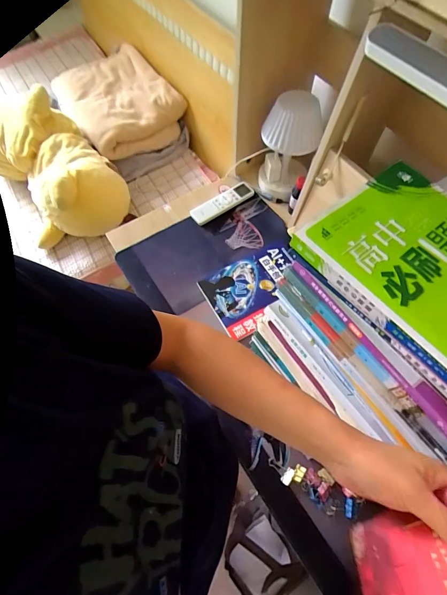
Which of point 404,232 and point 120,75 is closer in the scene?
point 404,232

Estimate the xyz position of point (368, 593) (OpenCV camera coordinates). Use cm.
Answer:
(12.3, 25.2, 27.2)

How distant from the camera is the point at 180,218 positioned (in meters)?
0.794

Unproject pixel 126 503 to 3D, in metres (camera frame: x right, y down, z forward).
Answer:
(-0.072, 0.153, 0.237)

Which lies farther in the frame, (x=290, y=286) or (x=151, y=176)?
(x=151, y=176)

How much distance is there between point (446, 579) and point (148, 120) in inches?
51.50

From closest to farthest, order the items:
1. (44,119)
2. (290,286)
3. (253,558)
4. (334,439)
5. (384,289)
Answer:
1. (334,439)
2. (384,289)
3. (290,286)
4. (253,558)
5. (44,119)

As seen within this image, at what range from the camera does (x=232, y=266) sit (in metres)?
0.728

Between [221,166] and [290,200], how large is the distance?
0.593m

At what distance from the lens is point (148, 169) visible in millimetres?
1217

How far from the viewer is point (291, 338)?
0.486 meters

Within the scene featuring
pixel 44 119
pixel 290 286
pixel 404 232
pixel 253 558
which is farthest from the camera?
pixel 44 119

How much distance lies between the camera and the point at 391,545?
0.272 metres

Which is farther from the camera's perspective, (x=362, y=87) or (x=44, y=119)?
(x=44, y=119)

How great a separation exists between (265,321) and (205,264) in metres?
0.255

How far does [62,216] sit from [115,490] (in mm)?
987

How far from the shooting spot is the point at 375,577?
0.272 m

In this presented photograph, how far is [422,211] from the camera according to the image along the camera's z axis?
388mm

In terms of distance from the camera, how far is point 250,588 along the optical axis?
0.833 meters

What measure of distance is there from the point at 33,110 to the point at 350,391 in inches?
49.80

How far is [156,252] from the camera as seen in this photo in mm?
737

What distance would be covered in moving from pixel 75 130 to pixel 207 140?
45.8 centimetres

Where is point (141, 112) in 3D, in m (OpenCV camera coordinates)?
(-0.289, -0.652, 1.123)
